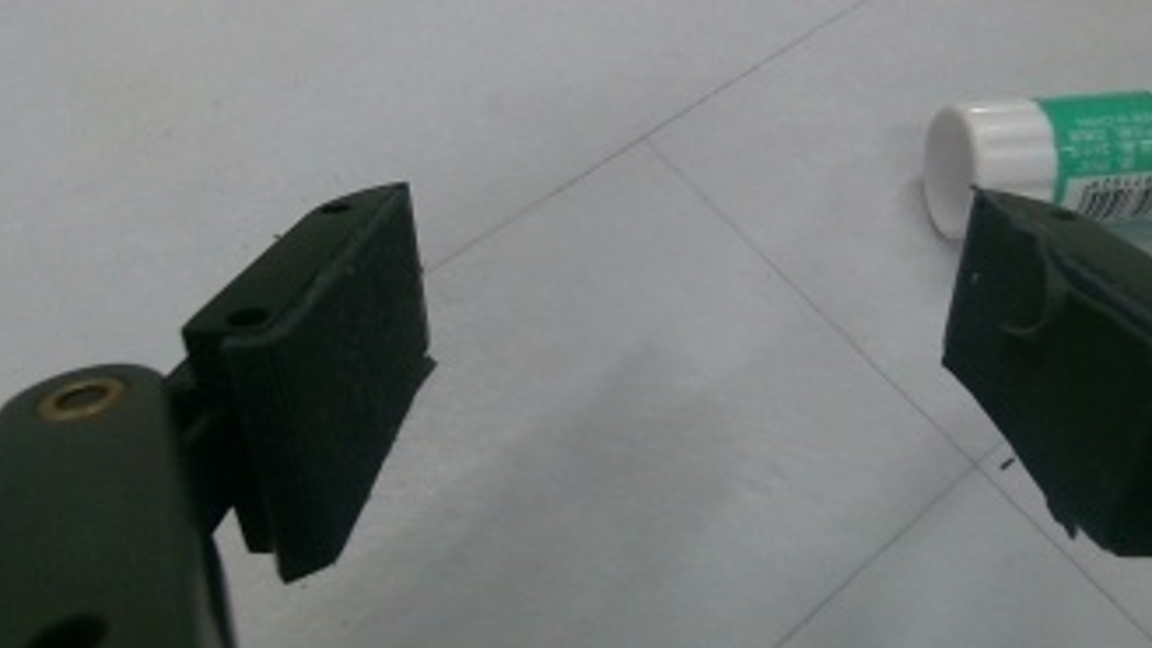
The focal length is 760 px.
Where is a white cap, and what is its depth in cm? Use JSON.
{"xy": [989, 138], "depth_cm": 13.3}
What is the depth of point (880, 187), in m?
0.16
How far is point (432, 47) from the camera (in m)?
0.18
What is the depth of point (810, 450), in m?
0.13
